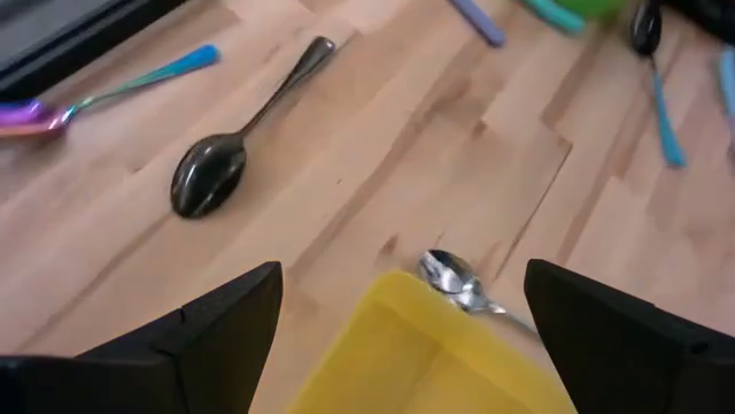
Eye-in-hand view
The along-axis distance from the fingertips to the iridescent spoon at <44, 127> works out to 0.17 m.
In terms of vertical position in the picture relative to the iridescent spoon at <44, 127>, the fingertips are further down.
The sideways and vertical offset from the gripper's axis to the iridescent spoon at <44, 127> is 0.24 m left and 0.02 m up.
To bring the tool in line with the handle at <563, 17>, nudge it right.
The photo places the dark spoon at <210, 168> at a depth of 0.26 m.
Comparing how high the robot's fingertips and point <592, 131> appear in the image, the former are lower.
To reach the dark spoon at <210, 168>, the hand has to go left.
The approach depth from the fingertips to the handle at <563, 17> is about 0.36 m.
